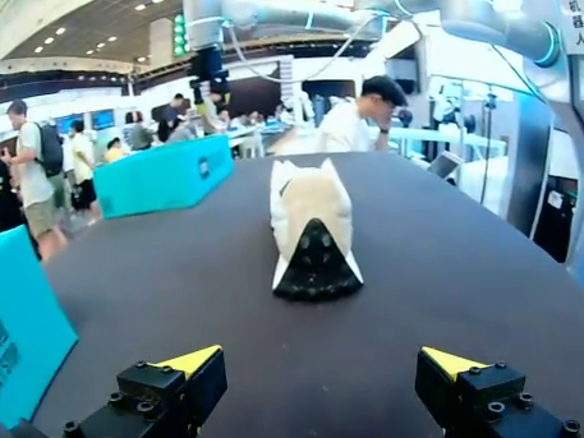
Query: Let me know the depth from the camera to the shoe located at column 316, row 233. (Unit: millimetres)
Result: 233
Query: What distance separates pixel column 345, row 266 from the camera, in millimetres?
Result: 253
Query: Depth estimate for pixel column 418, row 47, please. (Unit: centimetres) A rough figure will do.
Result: 454
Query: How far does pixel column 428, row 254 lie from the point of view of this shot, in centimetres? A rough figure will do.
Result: 32
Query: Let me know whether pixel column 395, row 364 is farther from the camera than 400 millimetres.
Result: No
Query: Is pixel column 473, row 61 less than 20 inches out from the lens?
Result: No
